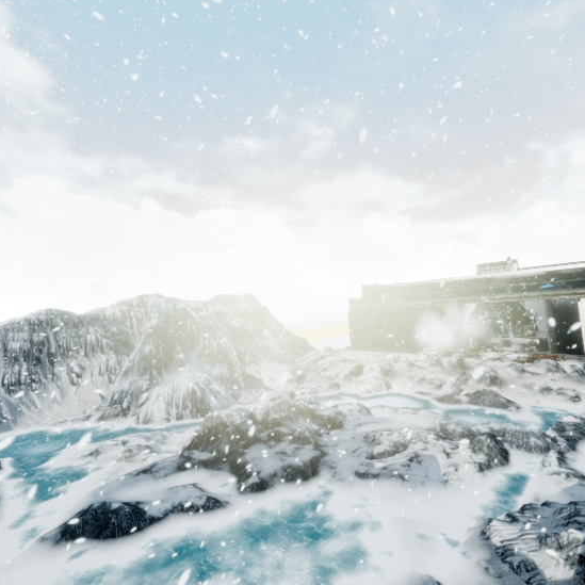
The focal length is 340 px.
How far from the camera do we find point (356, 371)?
18830mm

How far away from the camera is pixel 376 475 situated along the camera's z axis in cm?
839

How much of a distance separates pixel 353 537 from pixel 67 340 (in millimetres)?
18759

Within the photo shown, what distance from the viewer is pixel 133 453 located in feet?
35.2

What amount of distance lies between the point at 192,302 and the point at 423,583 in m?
24.1

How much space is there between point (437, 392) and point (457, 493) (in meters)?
8.13

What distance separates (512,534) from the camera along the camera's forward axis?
5794 millimetres

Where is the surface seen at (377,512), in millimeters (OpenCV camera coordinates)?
(1807, 4632, 7309)

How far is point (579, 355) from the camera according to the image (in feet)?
51.8

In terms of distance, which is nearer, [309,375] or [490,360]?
[490,360]

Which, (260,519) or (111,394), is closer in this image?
(260,519)

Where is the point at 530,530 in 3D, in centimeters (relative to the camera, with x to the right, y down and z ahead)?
(398, 398, 573)

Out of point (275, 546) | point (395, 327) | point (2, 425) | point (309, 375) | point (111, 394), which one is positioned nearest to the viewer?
point (275, 546)

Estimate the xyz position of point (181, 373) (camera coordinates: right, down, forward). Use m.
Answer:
(-5.79, 4.29, 18.32)

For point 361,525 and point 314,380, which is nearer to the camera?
point 361,525

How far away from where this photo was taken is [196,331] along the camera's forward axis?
2165cm

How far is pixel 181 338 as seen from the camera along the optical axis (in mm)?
20868

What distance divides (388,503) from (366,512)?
526 mm

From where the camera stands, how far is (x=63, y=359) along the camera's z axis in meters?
18.8

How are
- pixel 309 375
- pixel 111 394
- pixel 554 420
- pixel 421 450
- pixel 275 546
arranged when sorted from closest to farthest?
pixel 275 546 < pixel 421 450 < pixel 554 420 < pixel 111 394 < pixel 309 375

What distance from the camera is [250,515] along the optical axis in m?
7.68

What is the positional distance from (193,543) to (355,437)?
5391 mm

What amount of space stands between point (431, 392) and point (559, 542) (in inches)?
417
